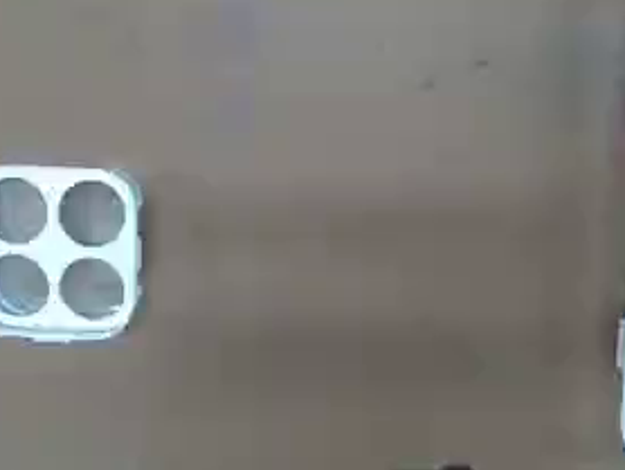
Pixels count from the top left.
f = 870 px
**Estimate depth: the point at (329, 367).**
About 22.0 in

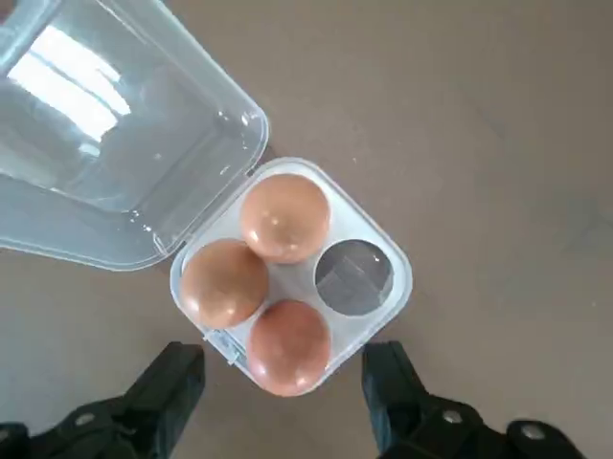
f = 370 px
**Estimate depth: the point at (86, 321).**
About 9.1 in

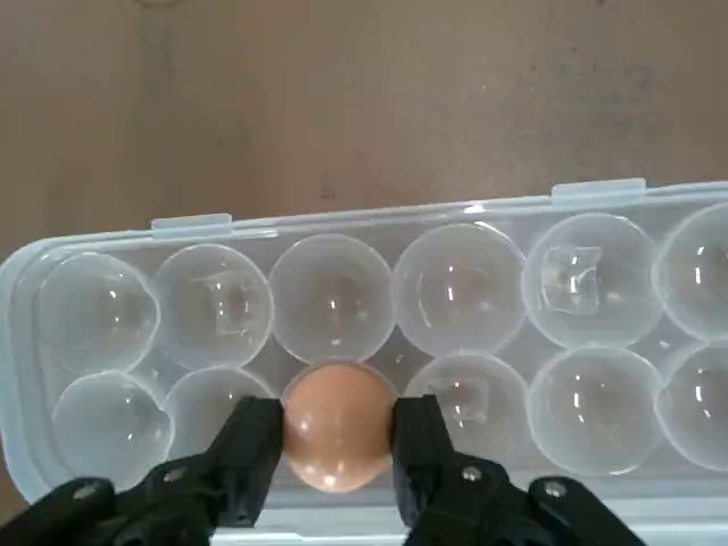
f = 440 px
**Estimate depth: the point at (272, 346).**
About 6.8 in

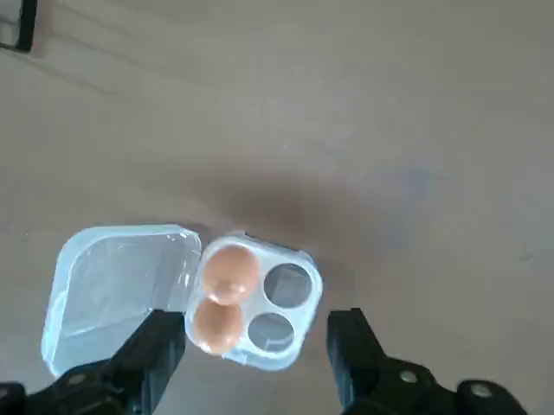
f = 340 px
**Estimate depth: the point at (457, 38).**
About 10.6 in

